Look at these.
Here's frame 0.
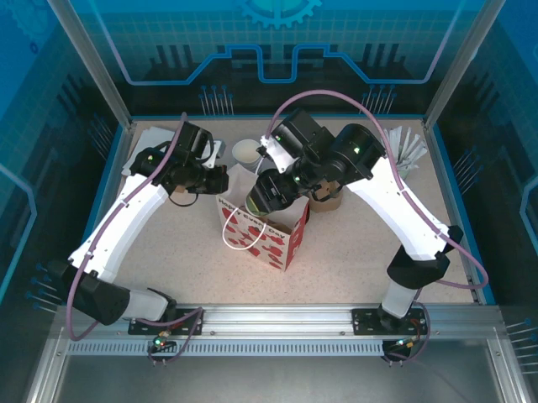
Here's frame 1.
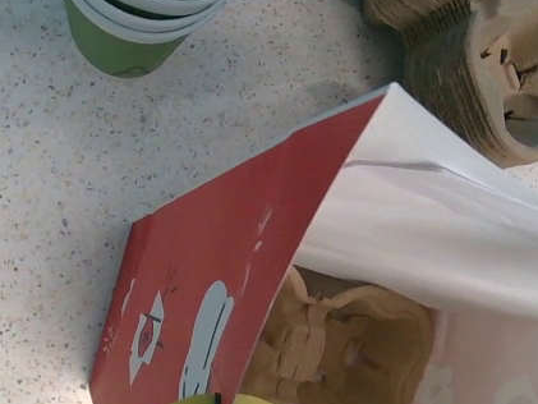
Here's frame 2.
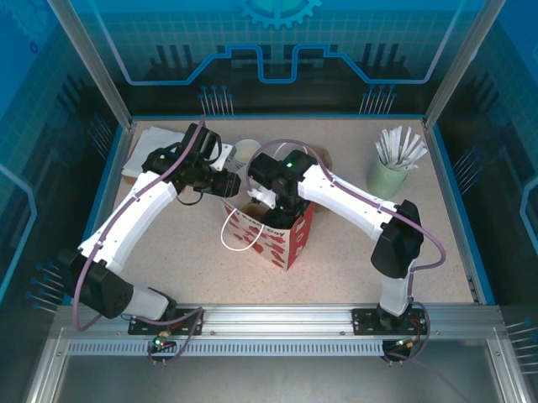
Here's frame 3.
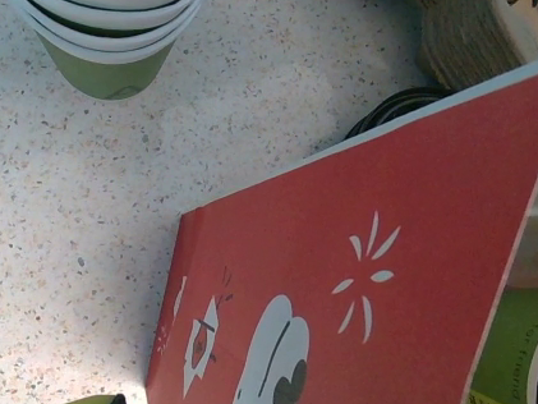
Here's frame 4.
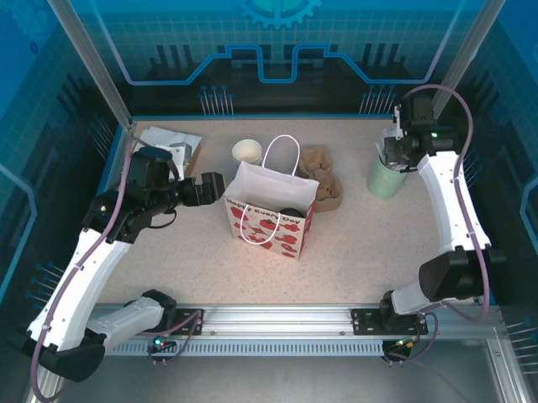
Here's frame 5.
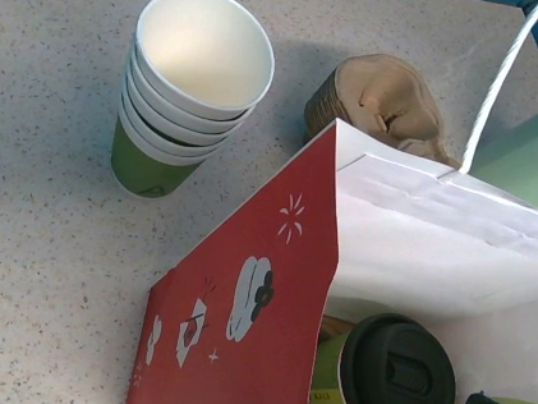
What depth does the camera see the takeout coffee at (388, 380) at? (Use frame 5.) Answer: 32.0 cm
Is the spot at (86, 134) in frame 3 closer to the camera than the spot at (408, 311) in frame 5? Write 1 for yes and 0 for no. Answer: 1
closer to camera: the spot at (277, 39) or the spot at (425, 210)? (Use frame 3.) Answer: The spot at (425, 210)
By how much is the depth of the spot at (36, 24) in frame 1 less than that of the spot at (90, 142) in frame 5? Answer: 12.2 cm
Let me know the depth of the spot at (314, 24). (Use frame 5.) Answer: 62.2 cm
